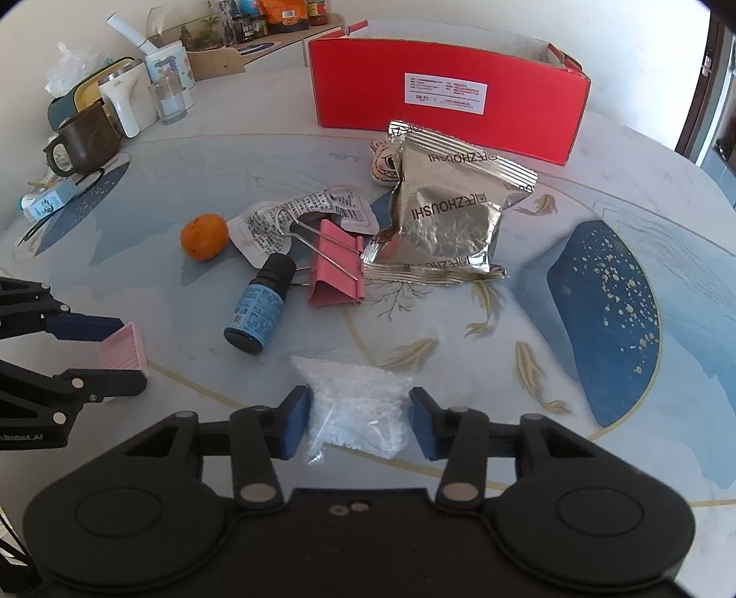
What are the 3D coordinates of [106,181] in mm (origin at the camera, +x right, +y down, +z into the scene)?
(-353, -184, 355)

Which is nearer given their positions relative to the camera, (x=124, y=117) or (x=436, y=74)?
(x=436, y=74)

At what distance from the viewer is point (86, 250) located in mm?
269

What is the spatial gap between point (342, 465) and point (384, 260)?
0.124 m

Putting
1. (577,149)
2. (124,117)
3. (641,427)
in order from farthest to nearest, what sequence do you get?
(124,117)
(577,149)
(641,427)

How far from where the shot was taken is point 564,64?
256 mm

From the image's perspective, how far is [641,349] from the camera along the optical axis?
0.171m

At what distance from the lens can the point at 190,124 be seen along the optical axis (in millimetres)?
420

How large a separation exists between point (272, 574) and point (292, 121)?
0.439 metres

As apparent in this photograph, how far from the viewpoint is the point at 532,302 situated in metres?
0.198

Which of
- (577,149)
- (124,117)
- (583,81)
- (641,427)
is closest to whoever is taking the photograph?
(641,427)

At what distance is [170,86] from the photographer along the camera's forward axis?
1.368 ft

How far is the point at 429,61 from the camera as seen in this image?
0.816ft

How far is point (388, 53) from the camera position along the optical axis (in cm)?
25.3

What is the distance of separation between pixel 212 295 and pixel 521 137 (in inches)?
12.48

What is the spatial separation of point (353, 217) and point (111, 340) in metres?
0.194

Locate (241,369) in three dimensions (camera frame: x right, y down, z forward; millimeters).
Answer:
(-67, 31, 184)

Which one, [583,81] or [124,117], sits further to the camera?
[124,117]

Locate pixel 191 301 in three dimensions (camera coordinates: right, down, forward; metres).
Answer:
(-0.115, -0.008, 0.215)

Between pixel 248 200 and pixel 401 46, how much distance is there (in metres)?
0.203

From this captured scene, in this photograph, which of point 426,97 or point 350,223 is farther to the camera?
point 426,97

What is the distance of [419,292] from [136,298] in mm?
208

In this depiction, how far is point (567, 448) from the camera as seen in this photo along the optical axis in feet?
0.232
